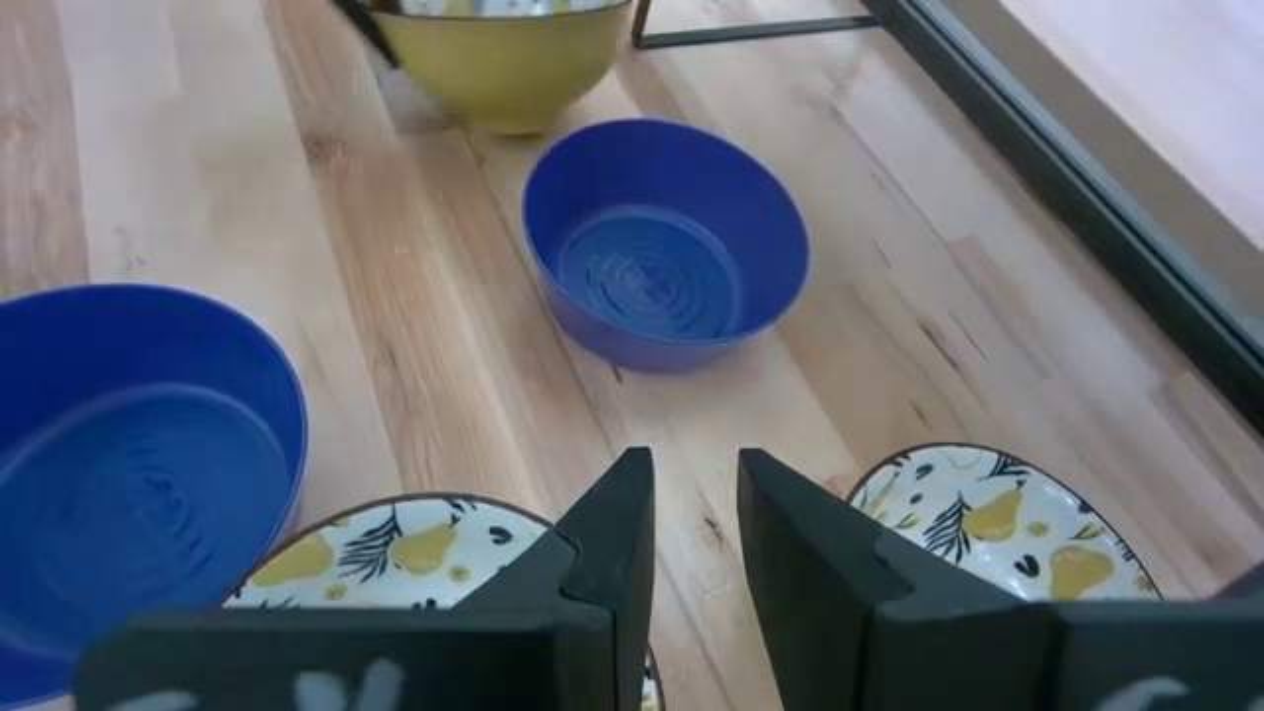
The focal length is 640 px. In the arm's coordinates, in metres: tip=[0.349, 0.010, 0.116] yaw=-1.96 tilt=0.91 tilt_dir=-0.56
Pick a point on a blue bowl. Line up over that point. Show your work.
Blue bowl: pixel (664, 224)
Where the gripper would land: (589, 599)
Offset right in the image ≈ 0.030 m
Offset up in the image ≈ 0.174 m
Image right, in the arm's axes = (cos(yaw), sin(yaw)) = (cos(-1.96), sin(-1.96)) = (-0.379, -0.925)
Image up, in the arm's axes = (-sin(yaw), cos(yaw)) = (0.925, -0.379)
Move = offset right × image right + offset up × image up = 0.030 × (-0.379, -0.925) + 0.174 × (0.925, -0.379) = (0.150, -0.094) m
New position = tip + move = (0.349, 0.010) + (0.150, -0.094) = (0.499, -0.084) m
Distance to move = √(0.150² + (-0.094)²) = 0.177 m
Lined up before moving (within 0.02 m)? 0.177 ≥ 0.02, so no
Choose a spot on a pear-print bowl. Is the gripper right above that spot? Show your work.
Pear-print bowl: pixel (958, 496)
Where the gripper would land: (589, 599)
Offset right in the image ≈ 0.127 m
Offset up in the image ≈ 0.034 m
Image right, in the arm's axes = (cos(yaw), sin(yaw)) = (cos(-1.96), sin(-1.96)) = (-0.379, -0.925)
Image up, in the arm's axes = (-sin(yaw), cos(yaw)) = (0.925, -0.379)
Move = offset right × image right + offset up × image up = 0.127 × (-0.379, -0.925) + 0.034 × (0.925, -0.379) = (-0.017, -0.130) m
New position = tip + move = (0.349, 0.010) + (-0.017, -0.130) = (0.332, -0.120) m
Distance to move = √((-0.017)² + (-0.130)²) = 0.131 m
Lined up (within 0.02 m)? 0.131 ≥ 0.02, so no
